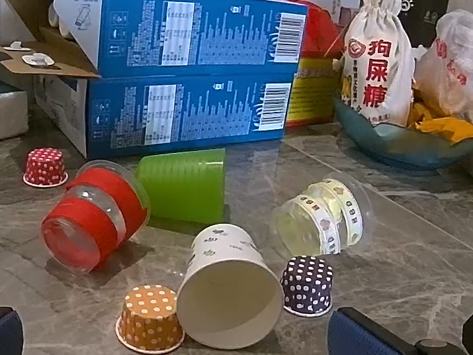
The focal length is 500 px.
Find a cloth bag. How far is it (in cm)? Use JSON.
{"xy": [378, 53], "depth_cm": 60.7}
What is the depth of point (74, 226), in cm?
36.5
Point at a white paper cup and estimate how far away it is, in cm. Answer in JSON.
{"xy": [231, 299], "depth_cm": 31.4}
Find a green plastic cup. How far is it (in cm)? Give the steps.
Pixel: (182, 185)
Edge pixels: (180, 152), (180, 220)
Span in pixels = 220 - 152 = 68 px
Real span ≈ 6.3 cm
Distance from the camera = focal length * real span / span in pixels = 500 * 6.3 / 68 = 46.3 cm
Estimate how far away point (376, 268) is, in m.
0.43
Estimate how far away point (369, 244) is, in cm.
46.8
